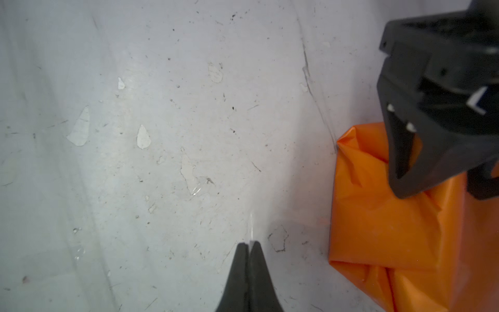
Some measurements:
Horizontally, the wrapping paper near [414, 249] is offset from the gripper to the right.
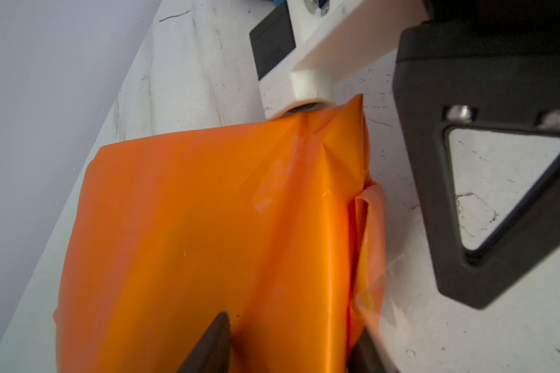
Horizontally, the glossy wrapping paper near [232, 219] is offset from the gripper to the left.
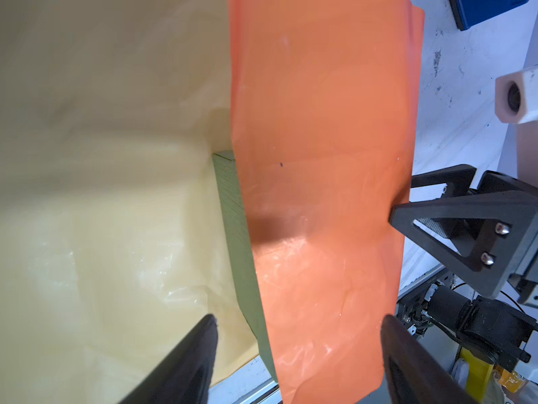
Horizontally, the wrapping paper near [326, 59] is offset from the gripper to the right.
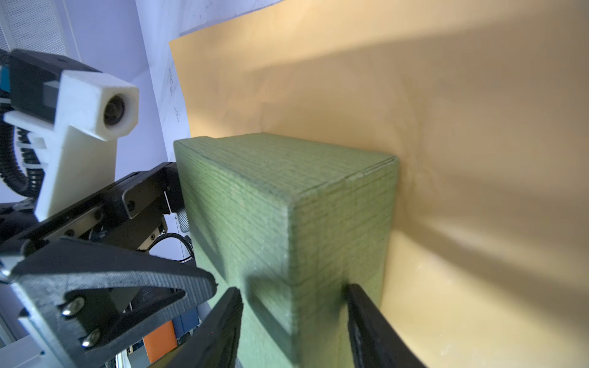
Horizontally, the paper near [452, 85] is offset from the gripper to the right.
